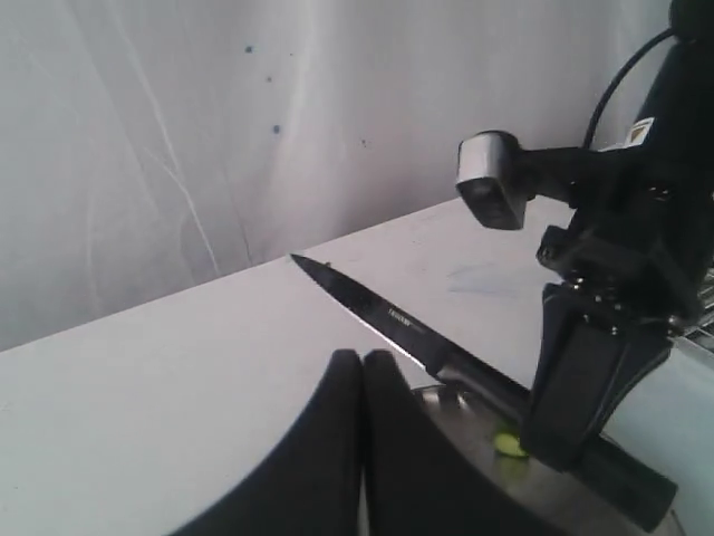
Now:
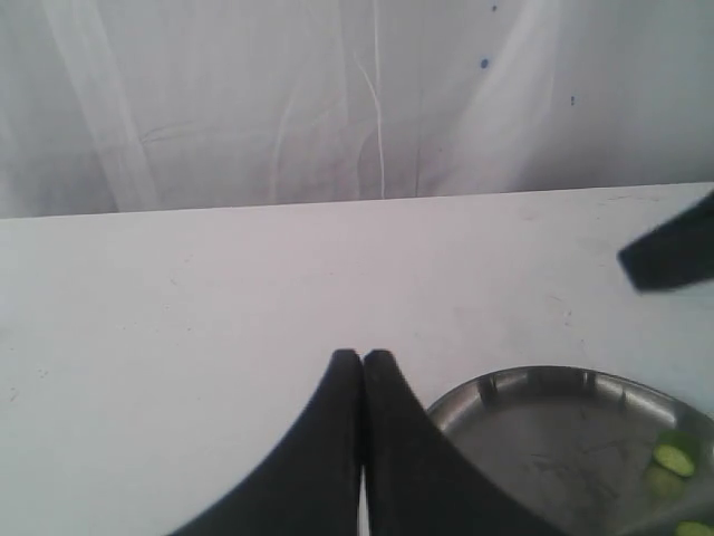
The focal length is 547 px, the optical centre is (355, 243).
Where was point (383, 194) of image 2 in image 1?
[217, 271]
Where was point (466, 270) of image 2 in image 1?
[309, 324]
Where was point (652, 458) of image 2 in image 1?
[495, 450]
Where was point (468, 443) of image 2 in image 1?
hidden
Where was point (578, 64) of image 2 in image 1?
[357, 113]
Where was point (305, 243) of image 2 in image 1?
[143, 347]
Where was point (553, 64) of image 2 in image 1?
[336, 117]
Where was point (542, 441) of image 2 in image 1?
hidden
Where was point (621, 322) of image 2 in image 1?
[450, 330]
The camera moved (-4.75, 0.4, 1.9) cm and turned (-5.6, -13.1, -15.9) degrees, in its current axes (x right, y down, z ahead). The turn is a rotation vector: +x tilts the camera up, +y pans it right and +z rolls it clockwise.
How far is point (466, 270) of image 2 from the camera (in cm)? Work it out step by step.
Same point in image 1: (309, 324)
Lens distortion: small
Corrected for the turn = (309, 324) rotated by (5.6, 13.1, 15.9) degrees = (420, 272)
Shift in x = 420 - 466 = -46 px
Pixels from centre = 420 - 355 = 65 px
Depth = (focal length * move right - pixels from centre * move ahead) / shift = (547 * (-4.75) - 65 * 1.9) / (-46) = (-2598.25 - 123.5) / (-46) = -2721.75 / (-46) = 59.2 cm
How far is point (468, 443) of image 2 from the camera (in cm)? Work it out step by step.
Same point in image 1: hidden, so can't triangulate
Depth ~ 39.7 cm
